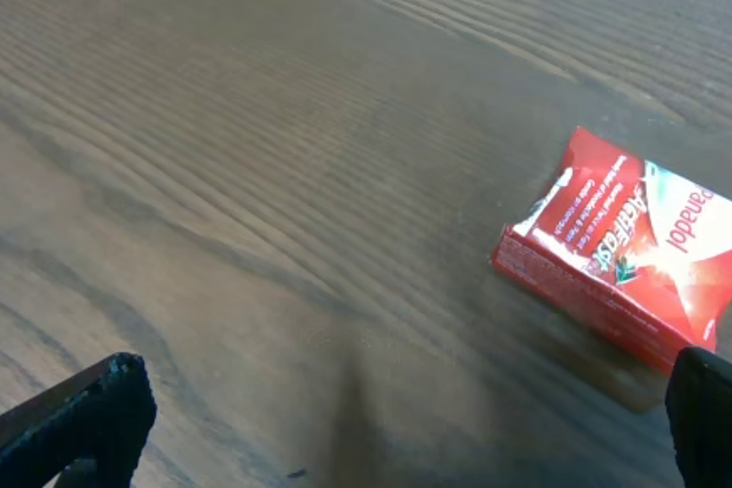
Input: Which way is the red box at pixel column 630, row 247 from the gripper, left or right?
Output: Right
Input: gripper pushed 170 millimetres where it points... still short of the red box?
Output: No
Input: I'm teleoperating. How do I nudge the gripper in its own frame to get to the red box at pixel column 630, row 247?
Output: Right by 88 millimetres, down by 37 millimetres, forward by 101 millimetres
